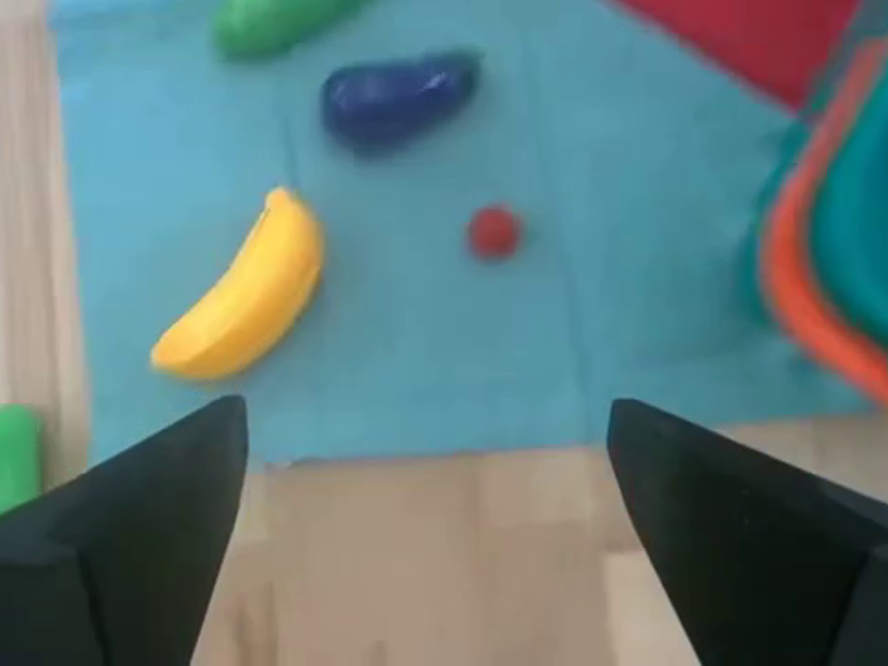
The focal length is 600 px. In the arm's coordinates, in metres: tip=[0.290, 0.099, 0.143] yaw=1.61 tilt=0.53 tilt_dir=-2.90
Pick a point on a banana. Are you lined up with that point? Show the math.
Banana: at (246, 287)
Where the gripper would land: (446, 429)
Offset right in the picture ≈ -0.079 m
Offset up in the picture ≈ 0.056 m
Picture right, in the arm's axes = (cos(yaw), sin(yaw)) = (cos(1.61), sin(1.61)) = (-0.039, 0.999)
Picture up, in the arm's axes = (-sin(yaw), cos(yaw)) = (-0.999, -0.039)
Move = offset right × picture right + offset up × picture up = -0.079 × (-0.039, 0.999) + 0.056 × (-0.999, -0.039) = (-0.053, -0.081) m
Target = tip + move = (0.290, 0.099) + (-0.053, -0.081) = (0.237, 0.018) m
Length of the move = √((-0.053)² + (-0.081)²) = 0.097 m
Lined up (within 0.02 m)? 0.097 ≥ 0.02, so no
